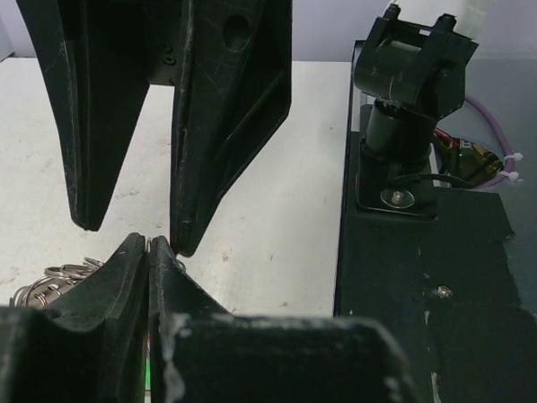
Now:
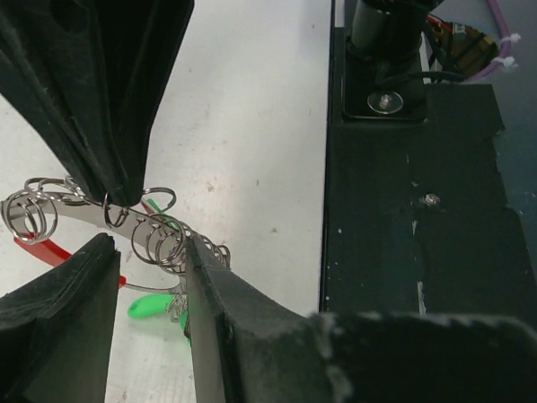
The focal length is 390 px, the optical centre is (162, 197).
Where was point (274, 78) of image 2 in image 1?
[293, 167]
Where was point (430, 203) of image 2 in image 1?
[442, 295]
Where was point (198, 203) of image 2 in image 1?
[212, 270]
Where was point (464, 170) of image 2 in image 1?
[476, 267]
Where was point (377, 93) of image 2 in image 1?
[390, 189]
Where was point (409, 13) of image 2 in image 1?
[417, 125]
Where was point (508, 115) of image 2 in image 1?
[517, 222]
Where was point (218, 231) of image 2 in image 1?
[229, 298]
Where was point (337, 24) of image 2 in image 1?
[353, 129]
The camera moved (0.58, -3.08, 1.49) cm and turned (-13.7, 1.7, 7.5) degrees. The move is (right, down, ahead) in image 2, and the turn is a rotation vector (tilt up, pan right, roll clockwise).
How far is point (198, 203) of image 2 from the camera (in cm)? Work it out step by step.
Match in image 1: (212, 270)
Lens distortion: small
Corrected for the turn = (212, 270) rotated by (13.7, -1.7, -7.5) degrees = (203, 170)
Parallax in y = 170 - 203 = -33 px
Pixels from centre = 170 - 197 = -27 px
Depth = (focal length * move down - pixels from centre * move ahead) / parallax = (390 * (-3.08) - (-27) * 1.49) / (-33) = (-1201.2 - (-40.23)) / (-33) = -1160.97 / (-33) = 35.2 cm
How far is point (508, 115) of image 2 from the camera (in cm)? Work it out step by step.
Match in image 1: (517, 222)
Lens distortion: too large to triangulate
Depth by eye ≈ 33.7 cm
